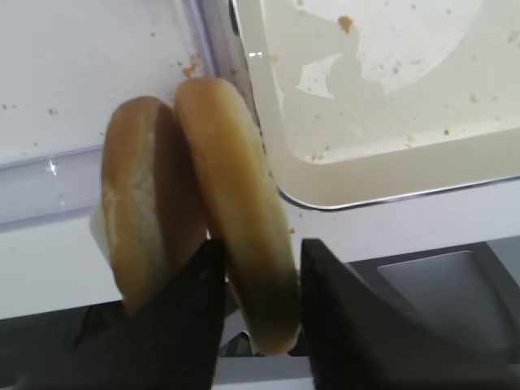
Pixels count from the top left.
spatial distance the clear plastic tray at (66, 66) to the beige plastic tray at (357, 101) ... 12.3 cm
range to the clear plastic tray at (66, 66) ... 16.4 cm
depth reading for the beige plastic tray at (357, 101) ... 17.4 cm
